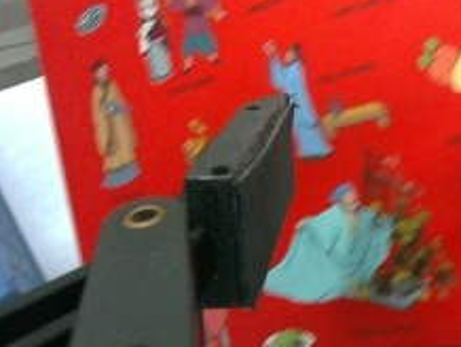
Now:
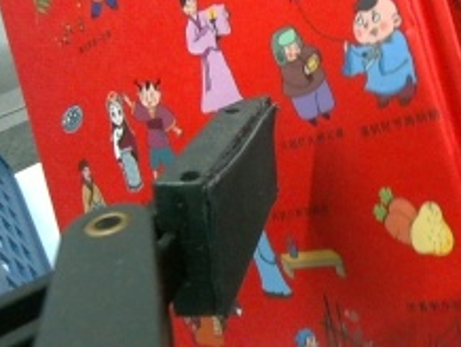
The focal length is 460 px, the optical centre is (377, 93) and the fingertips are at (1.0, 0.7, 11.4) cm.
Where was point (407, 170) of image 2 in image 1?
[450, 22]
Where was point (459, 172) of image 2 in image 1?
out of view
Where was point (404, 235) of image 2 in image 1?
[444, 79]
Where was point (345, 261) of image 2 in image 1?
[388, 109]
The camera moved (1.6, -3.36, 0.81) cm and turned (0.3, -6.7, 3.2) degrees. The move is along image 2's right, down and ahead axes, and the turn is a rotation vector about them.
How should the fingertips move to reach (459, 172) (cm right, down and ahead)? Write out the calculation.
Same point in image 1: out of view, so can't triangulate
Depth ≈ 8.2 cm
Right of the camera = (x - centre x) · depth / focal length = (459 - 377) · 8.2 / 460 = 1.5 cm
Down from the camera = (y - centre y) · depth / focal length = (172 - 93) · 8.2 / 460 = 1.4 cm
From the fingertips = (right, down, depth) - fingertips = (1.5, 1.4, 8.2) - (1.0, 0.7, 11.4) = (0.5, 0.7, -3.2) cm
Is that point where the fingertips would close? maybe
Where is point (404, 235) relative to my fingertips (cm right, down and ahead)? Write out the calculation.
Same point in image 1: (444, 79)
Lens distortion: small
Without the rotation = (444, 79) rotated by (-0.3, 6.7, -3.2) degrees = (499, 76)
Shift in y = 76 - 235 = -159 px
Pixels from centre = 76 - 93 = -17 px
Depth = (focal length · move down - pixels from centre · move ahead) / shift = (460 · (-3.36) - (-17) · 0.81) / (-159) = (-1545.6 - (-13.77)) / (-159) = -1531.83 / (-159) = 9.6 cm
Right of the camera = (x - centre x) · depth / focal length = (404 - 377) · 9.6 / 460 = 0.6 cm
Down from the camera = (y - centre y) · depth / focal length = (235 - 93) · 9.6 / 460 = 3.0 cm
From the fingertips = (right, down, depth) - fingertips = (0.6, 3.0, 9.6) - (1.0, 0.7, 11.4) = (-0.4, 2.3, -1.8) cm
Is that point where the fingertips would close? maybe
